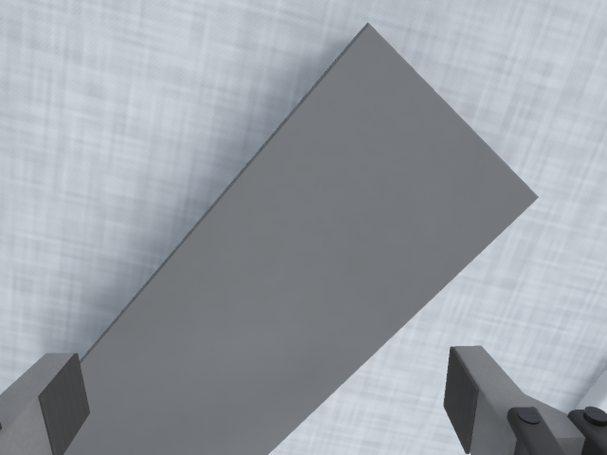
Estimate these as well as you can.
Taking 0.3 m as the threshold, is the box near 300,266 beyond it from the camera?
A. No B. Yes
A

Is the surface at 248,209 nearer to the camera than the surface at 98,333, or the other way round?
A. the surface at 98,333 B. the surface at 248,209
B

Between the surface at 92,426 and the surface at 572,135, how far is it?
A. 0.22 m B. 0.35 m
A

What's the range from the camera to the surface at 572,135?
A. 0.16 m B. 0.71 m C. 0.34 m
A

